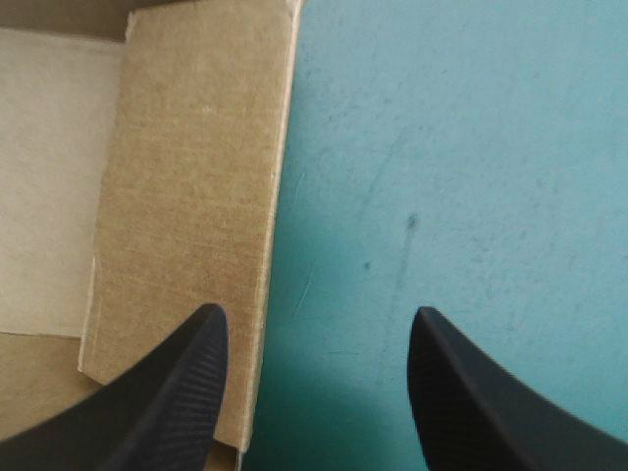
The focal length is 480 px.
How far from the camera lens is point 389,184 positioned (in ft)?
0.963

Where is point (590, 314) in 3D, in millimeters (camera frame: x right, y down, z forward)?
(167, 61, 295)

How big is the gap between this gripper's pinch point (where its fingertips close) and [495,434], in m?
0.058

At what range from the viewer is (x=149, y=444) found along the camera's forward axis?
0.228 feet

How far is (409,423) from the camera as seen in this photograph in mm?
289

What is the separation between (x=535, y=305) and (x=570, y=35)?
0.167 meters

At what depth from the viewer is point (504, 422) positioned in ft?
0.238

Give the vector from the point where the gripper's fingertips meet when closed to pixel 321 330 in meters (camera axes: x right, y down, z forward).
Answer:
(0.004, 0.038, 0.166)

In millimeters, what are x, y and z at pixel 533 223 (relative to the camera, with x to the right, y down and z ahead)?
(134, 6, 296)

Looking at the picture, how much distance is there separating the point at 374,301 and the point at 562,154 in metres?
0.146

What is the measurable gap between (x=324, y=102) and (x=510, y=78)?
0.380 feet

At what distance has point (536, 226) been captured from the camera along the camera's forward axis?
0.296 m

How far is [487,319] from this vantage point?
11.51 inches

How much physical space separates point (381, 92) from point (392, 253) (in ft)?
0.323

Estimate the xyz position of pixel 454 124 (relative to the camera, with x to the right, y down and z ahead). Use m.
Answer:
(0.087, -0.054, 0.298)

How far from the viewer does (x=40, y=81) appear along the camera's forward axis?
0.925 feet

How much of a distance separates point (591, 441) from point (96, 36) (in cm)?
29.8

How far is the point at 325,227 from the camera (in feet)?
0.953

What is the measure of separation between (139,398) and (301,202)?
217 millimetres

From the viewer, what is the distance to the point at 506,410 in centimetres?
7.6

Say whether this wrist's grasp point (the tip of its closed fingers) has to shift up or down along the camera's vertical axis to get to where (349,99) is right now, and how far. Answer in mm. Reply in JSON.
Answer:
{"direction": "up", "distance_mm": 101}

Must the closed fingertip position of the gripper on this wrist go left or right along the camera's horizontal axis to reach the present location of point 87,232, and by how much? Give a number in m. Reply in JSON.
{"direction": "left", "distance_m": 0.132}
